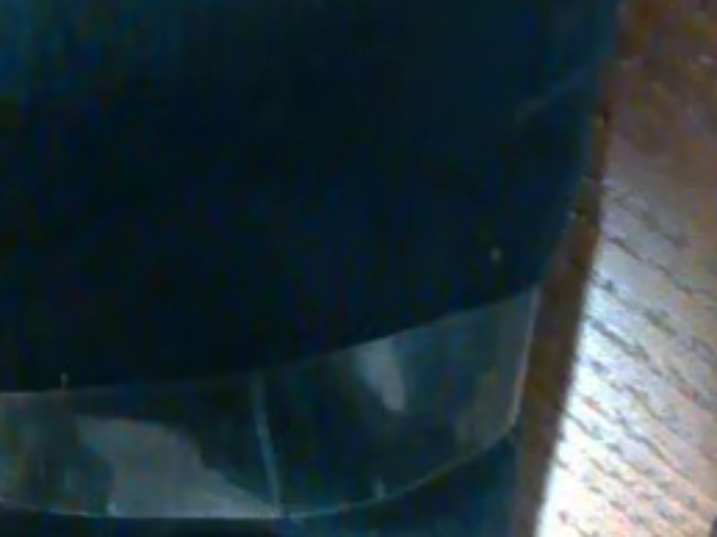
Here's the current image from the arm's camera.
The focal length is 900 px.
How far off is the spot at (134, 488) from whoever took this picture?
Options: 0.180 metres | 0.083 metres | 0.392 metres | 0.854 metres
0.083 metres
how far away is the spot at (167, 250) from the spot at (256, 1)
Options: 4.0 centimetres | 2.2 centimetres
2.2 centimetres
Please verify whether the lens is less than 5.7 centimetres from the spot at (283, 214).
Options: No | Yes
No
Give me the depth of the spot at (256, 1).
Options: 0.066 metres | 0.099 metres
0.066 metres
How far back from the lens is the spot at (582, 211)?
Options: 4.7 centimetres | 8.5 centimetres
8.5 centimetres
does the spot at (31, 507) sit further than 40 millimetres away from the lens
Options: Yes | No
Yes
